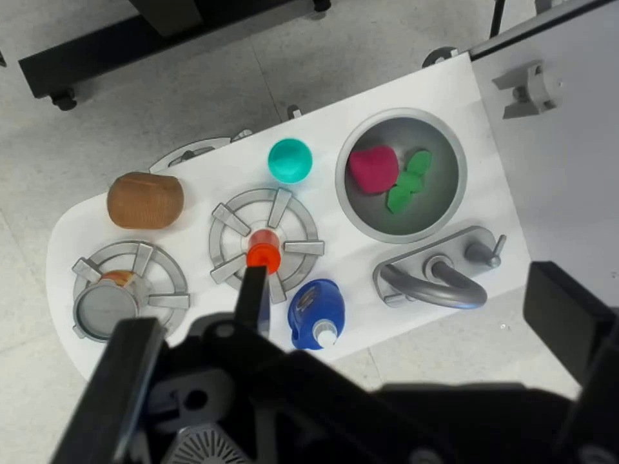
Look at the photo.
| the point at (100,86) camera distance | 95.3 centimeters. |
| depth reading for the blue bottle | 49.6 centimeters. |
